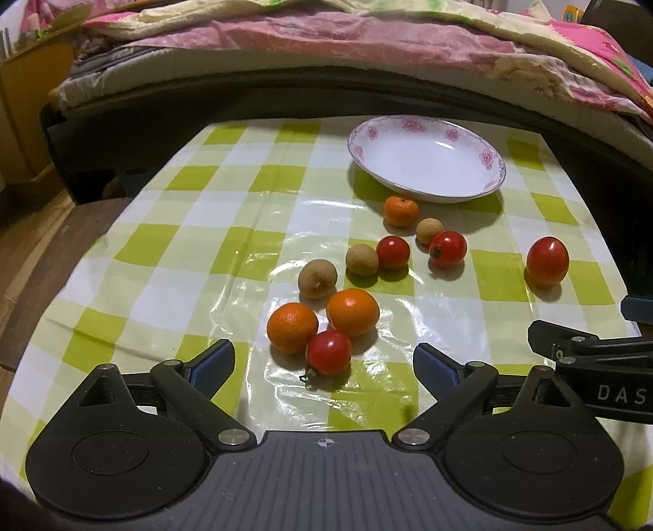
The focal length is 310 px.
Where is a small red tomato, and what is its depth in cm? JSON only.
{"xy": [328, 352], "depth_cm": 17.5}
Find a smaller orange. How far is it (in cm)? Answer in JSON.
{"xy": [401, 210], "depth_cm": 26.1}
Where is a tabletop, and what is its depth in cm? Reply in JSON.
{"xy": [171, 261], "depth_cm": 24.8}
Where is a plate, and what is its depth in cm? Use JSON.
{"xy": [485, 157], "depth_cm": 31.5}
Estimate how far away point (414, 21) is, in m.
0.316
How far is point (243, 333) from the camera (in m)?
0.207
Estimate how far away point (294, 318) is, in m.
0.184
